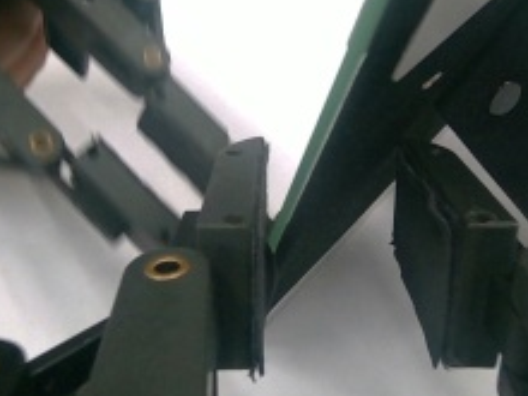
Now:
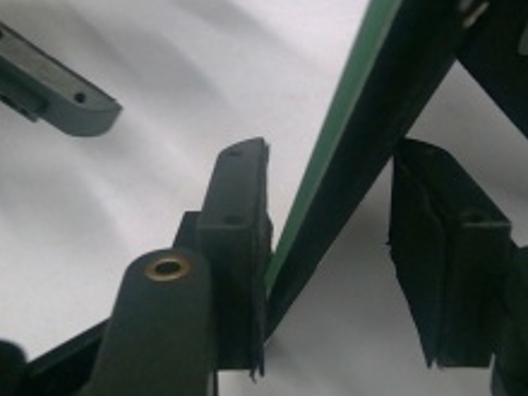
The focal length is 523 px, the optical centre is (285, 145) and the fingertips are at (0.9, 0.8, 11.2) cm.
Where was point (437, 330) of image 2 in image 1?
[443, 331]
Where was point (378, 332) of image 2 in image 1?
[382, 336]
